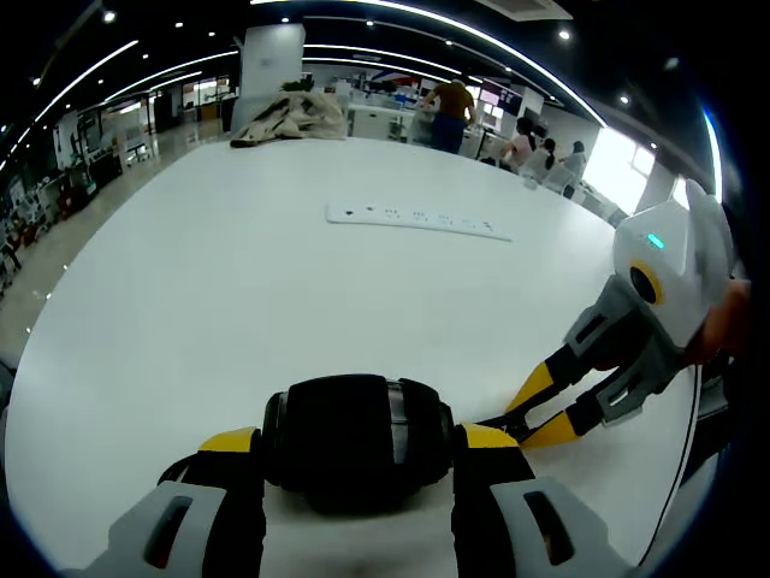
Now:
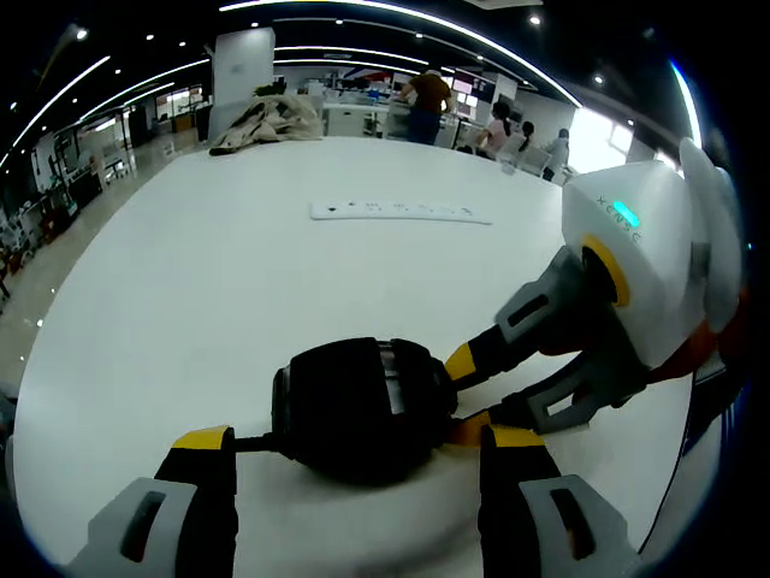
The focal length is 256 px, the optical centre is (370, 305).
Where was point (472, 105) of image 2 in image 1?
[497, 116]
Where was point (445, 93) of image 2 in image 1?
[468, 102]
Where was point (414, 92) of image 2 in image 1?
[438, 99]
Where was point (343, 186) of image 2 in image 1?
[363, 189]
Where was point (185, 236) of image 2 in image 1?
[197, 228]
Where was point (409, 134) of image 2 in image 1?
[433, 141]
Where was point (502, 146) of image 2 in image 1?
[525, 160]
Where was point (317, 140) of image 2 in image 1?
[340, 140]
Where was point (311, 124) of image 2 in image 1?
[335, 123]
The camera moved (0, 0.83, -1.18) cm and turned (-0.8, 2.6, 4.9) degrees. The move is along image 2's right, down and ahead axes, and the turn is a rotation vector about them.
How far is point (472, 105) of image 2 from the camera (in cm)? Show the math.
Same point in image 1: (497, 116)
Lens distortion: too large to triangulate
Depth by eye: about 262.3 cm
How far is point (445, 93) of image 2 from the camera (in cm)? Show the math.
Same point in image 1: (468, 102)
Lens distortion: too large to triangulate
Depth by eye: about 201.9 cm
